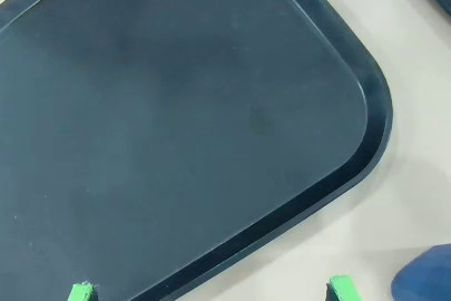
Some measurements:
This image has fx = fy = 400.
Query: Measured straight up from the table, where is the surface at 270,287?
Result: It's 0.0 cm up.
